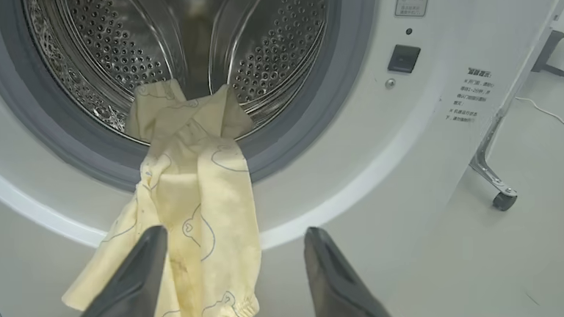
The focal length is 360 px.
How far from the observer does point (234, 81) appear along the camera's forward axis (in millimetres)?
717

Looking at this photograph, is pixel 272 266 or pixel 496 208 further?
pixel 496 208

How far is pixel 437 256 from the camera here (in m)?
0.913

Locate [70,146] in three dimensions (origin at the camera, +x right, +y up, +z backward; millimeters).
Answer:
(-215, 14, -344)

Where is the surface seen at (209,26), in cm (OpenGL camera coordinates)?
(-13.2, 23.7, -67.1)

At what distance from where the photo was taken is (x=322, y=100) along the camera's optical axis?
0.353 m

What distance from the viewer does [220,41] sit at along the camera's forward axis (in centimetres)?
68.3

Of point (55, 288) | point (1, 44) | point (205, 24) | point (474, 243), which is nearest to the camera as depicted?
point (1, 44)

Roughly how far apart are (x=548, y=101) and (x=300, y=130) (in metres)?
2.795

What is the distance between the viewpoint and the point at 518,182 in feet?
4.559

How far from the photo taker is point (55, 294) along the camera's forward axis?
1.361 ft

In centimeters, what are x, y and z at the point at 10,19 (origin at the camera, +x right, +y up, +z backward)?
(-24.3, 12.7, -30.6)

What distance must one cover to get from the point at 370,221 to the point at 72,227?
339 mm

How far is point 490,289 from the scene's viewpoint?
0.844 meters

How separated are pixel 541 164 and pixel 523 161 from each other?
0.272ft

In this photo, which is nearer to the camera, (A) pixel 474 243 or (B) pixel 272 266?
(B) pixel 272 266

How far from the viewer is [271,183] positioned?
396 mm

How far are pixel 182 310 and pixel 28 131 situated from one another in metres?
0.245

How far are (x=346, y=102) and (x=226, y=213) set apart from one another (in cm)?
16.2

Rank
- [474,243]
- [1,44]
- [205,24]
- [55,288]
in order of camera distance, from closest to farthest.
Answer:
1. [1,44]
2. [55,288]
3. [205,24]
4. [474,243]

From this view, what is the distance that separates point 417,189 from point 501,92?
11.4 centimetres

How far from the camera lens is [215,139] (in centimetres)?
41.1

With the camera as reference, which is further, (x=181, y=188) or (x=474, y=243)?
(x=474, y=243)
